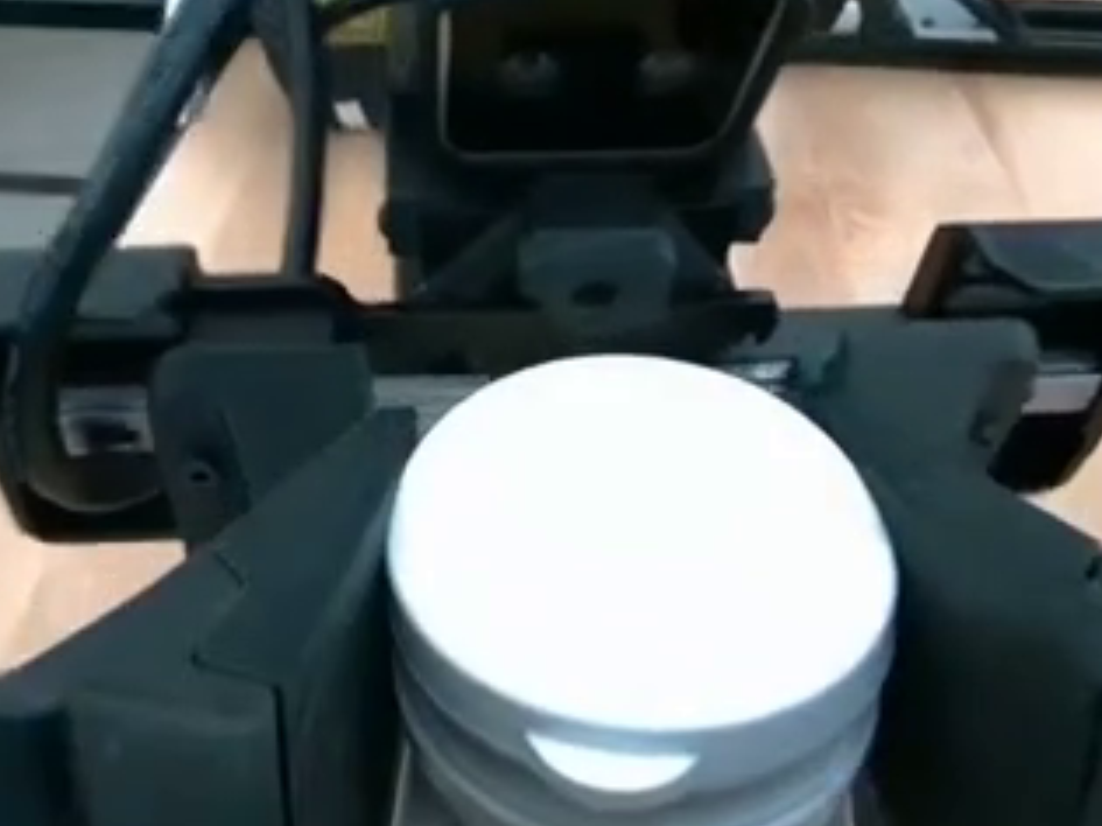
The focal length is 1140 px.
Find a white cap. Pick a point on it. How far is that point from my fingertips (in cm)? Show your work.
Where the fingertips would meet: pixel (604, 448), depth ≈ 10.9 cm
White cap: pixel (418, 666), depth ≈ 7.6 cm
Ahead = object depth - fingertip depth = 7.6 - 10.9 = -3.3 cm
Right of the fingertips ≈ -1.6 cm
Down from the fingertips ≈ 0.9 cm
Distance = sqrt(ahead^2 + right^2 + down^2) = sqrt((-3.3)^2 + (-1.6)^2 + 0.9^2) = 3.8 cm
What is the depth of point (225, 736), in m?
0.05
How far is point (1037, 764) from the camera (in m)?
0.07
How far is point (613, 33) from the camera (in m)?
0.14
